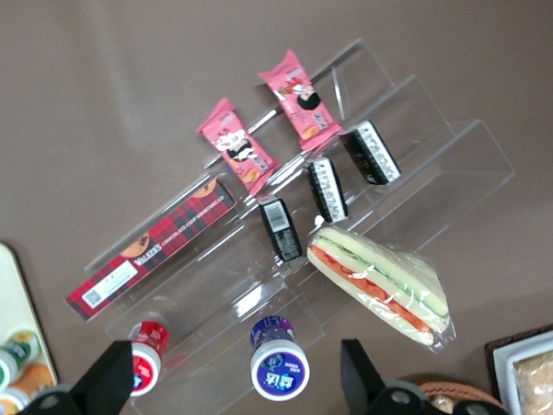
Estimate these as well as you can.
[request] To push the red-capped cup at (x=146, y=355) out of the shot without it ever being centred, should the camera turn right or left?
[reply] right
[request] From the middle of the image, which direction, right or left, should a sideways sweep go so that it meets the red-capped cup at (x=146, y=355) on its way to the border?
[reply] left
